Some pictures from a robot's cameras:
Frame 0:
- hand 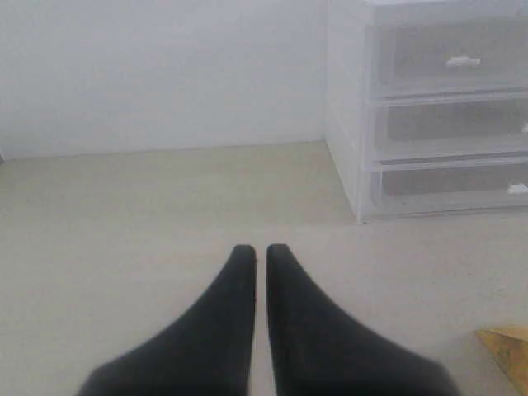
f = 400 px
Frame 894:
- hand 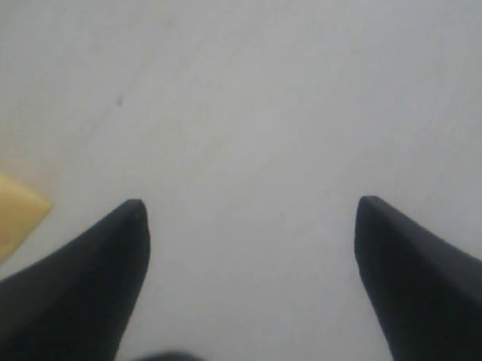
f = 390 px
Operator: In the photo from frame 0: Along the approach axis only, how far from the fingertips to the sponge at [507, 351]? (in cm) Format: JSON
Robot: {"value_cm": 14}
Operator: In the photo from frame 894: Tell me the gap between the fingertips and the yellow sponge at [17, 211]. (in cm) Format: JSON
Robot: {"value_cm": 11}
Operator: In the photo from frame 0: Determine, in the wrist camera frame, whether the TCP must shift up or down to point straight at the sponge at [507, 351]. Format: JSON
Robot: {"value": "down"}
